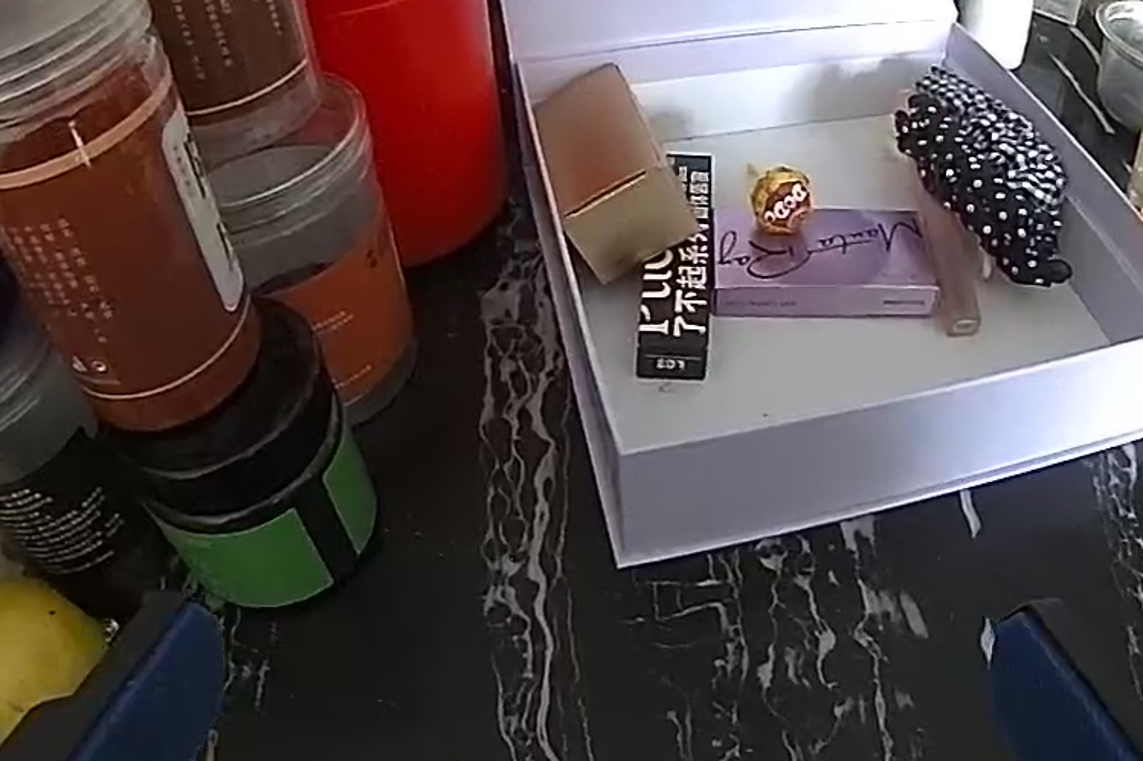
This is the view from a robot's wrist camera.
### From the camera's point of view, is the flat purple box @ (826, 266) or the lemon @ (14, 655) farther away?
The flat purple box.

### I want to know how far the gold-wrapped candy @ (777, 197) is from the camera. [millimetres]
Roughly 357 mm.

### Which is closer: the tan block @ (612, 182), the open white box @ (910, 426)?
The open white box.

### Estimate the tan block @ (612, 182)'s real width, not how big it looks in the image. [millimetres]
Roughly 43 mm.

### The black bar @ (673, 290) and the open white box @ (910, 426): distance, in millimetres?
Roughly 111 mm.

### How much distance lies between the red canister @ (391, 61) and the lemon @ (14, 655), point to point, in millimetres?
Roughly 237 mm.

